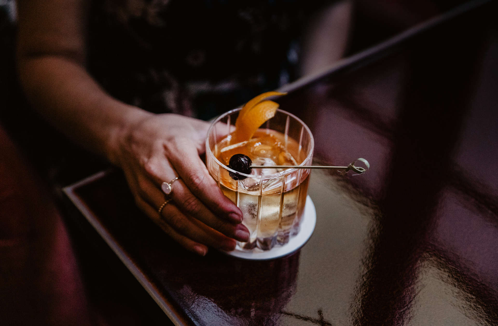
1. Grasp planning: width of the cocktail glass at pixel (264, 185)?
75 mm
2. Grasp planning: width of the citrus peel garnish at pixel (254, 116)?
21 mm
